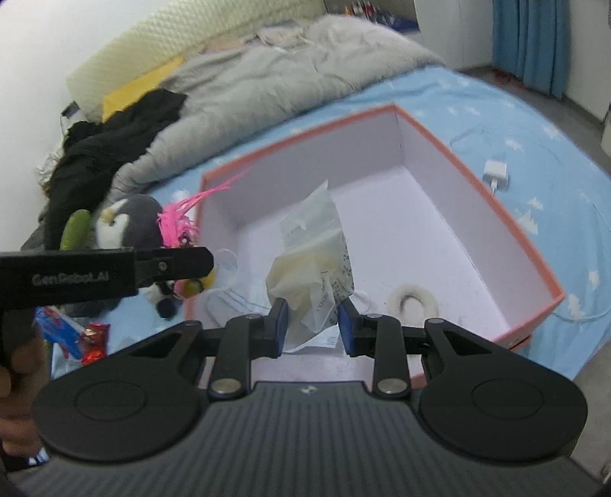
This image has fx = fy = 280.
Q: distance camera the point at (506,342)
(in inches)
A: 6.4 in
Q: Distance, the point at (325,61) to the point at (225,399) (inches)?
A: 35.0 in
Q: What's the length of the vector from the point at (330,267) to the point at (162,80) (inches)?
A: 44.0 in
Q: Checking: how far is the point at (225,399) from my camera right now (inches)?
A: 2.1 in
